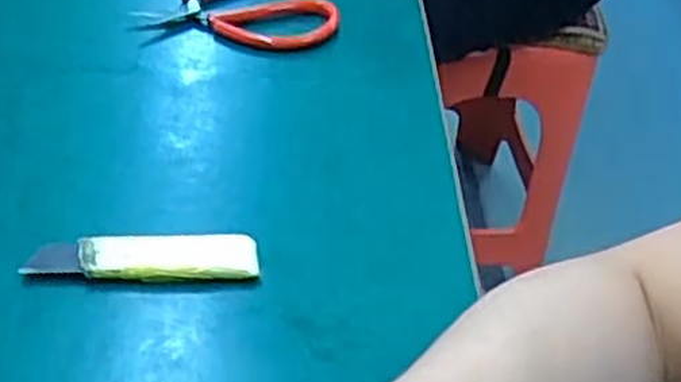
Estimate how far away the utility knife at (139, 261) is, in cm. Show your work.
Edge pixels: (28, 261), (259, 256)
Physical size across the view ≈ 10.8 cm
Size in the image = √((259 − 28)² + (261 − 256)²) = 231 px
Focal length ≈ 890 px
Depth = focal length × physical size / size in the image = 890 × 10.8 / 231 = 41.6 cm
